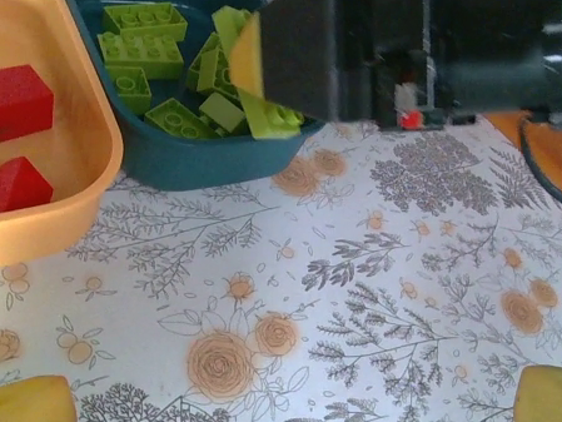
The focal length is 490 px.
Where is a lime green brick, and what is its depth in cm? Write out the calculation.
Position in the image: (128, 21)
Edges: (103, 18), (186, 22)
Span in pixels = √((186 − 103)² + (22 − 18)²) = 83 px
Actual span ≈ 7.0 cm
Distance = focal length × actual span ÷ span in pixels = 490 × 7.0 ÷ 83 = 41.3 cm
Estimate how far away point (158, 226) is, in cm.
32.6
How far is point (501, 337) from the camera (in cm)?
37.6
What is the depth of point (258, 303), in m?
0.319
